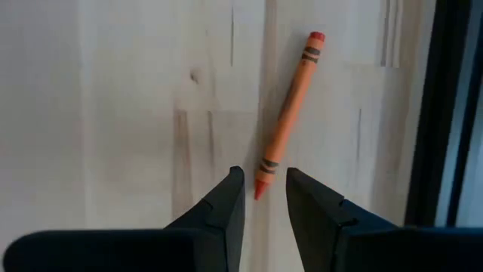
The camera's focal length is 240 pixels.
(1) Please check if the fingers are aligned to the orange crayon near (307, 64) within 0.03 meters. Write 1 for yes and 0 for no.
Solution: 0
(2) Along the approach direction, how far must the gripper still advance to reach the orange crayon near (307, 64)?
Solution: The along-axis distance from the fingertips to the orange crayon near (307, 64) works out to 3 centimeters.
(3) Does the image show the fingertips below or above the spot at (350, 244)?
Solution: In the image, the fingertips are above the spot at (350, 244).
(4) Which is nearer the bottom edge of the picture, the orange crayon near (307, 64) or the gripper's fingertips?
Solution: The gripper's fingertips are closer to the bottom edge than the orange crayon near (307, 64).
